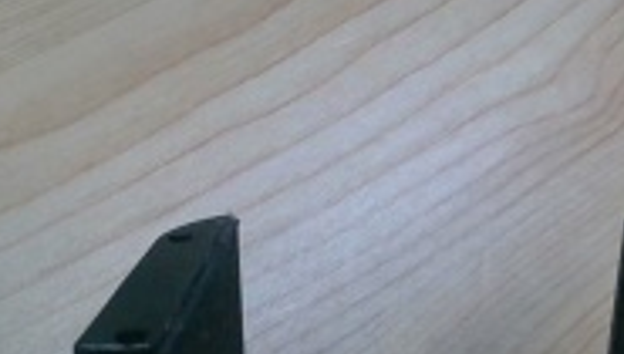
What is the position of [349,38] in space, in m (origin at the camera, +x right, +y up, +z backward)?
(0.008, 0.029, -0.155)

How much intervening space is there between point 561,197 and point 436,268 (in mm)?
29

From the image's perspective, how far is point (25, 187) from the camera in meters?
0.14

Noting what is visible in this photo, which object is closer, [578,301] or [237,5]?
[578,301]

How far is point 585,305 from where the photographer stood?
0.12 metres

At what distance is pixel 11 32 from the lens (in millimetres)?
155

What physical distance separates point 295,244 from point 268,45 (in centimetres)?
4.7

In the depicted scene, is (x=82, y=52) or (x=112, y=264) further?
(x=82, y=52)

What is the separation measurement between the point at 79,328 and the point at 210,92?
0.172 ft

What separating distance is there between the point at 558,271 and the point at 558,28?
2.30 inches

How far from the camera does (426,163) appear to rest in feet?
0.45

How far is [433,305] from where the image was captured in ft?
0.40

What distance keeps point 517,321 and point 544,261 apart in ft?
0.04

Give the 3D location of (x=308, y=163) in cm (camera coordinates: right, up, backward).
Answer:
(0.0, 0.2, -13.8)

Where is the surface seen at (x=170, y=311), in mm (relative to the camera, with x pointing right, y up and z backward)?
(-14, -14, -74)

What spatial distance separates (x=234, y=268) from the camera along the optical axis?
0.317 ft

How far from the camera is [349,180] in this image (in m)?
0.14

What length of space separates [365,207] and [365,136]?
0.052 feet

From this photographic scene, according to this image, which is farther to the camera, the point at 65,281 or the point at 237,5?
the point at 237,5

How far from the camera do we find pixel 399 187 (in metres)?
0.14

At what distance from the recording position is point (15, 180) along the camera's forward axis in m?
0.14
